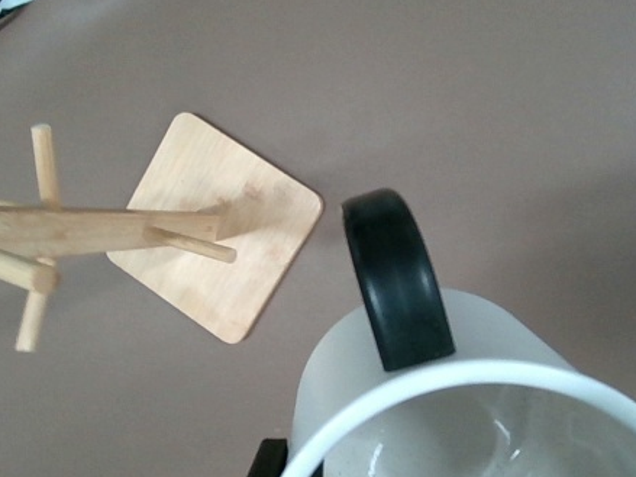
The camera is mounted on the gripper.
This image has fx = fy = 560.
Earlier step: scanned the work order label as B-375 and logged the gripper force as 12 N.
- What's the depth to the rack @ (73,232)? (Unit: centimeters)
- 30.9 cm
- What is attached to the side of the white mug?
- A black handle
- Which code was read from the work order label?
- The work order label was read as B-375.
- Estimate depth: the cup @ (507,463). (Unit: centimeters)
- 18.6 cm
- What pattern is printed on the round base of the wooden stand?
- The base of the wooden stand isn't round but square with rounded corners, and it has no printed pattern, just plain wood.
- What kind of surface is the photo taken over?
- It is a plain, flat, brownish-grey surface.
